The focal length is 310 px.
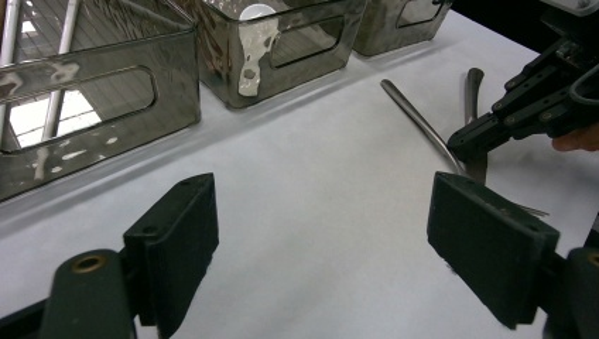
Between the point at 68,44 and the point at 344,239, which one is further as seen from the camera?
the point at 68,44

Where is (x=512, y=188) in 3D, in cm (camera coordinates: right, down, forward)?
(18.0, 1.6, 25.7)

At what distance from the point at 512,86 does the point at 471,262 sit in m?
0.228

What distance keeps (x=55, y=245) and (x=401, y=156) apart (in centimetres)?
24.3

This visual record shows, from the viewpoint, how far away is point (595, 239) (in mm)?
238

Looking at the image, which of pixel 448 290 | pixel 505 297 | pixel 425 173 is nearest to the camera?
pixel 505 297

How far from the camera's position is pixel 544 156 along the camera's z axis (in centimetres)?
29.7

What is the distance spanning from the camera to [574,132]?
0.213 m

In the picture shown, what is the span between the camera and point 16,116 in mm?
211

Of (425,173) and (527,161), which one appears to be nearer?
(425,173)

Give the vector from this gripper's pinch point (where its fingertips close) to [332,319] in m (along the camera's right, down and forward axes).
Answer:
(0.009, 0.074, 0.052)

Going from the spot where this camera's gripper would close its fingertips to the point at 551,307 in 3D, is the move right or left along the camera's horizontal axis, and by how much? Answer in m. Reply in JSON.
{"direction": "right", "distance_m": 0.043}

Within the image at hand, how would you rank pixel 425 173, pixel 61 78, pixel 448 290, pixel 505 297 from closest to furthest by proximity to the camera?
pixel 505 297, pixel 61 78, pixel 448 290, pixel 425 173

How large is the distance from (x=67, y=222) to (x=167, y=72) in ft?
0.342

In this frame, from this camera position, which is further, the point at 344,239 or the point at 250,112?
the point at 250,112

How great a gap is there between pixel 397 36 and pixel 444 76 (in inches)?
2.86

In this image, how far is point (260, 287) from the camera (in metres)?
0.170

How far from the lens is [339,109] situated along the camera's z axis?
0.284 m

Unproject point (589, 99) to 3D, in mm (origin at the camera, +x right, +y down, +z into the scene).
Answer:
(186, -45, 195)

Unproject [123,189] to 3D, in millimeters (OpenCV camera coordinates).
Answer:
(-111, 13, 192)

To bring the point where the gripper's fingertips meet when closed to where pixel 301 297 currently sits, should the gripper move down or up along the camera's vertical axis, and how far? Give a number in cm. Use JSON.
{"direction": "down", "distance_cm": 6.4}

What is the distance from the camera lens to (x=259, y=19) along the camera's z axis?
0.665 feet

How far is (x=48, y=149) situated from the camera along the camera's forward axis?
168 millimetres

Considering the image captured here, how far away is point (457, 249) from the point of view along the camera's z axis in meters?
0.088

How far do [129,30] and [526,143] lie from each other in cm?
39.6

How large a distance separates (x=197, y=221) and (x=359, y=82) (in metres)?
0.273

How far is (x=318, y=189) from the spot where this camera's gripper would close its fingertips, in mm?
107
